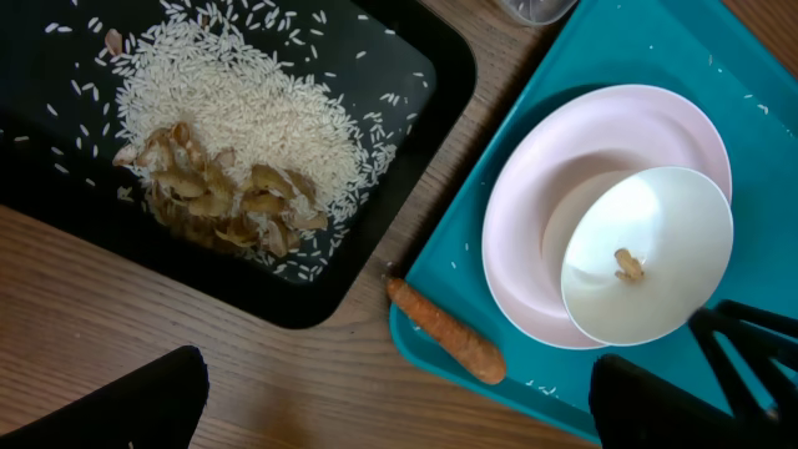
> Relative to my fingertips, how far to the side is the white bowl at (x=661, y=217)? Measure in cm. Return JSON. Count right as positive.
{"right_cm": 18.7}
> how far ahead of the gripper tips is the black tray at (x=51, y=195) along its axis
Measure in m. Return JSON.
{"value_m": 0.133}
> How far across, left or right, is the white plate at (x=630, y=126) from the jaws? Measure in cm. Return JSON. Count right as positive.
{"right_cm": 15.2}
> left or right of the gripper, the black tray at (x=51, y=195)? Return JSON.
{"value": "left"}
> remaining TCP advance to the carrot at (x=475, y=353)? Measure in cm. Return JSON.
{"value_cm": 13.8}
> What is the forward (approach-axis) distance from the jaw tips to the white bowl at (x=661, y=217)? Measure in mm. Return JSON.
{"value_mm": 189}
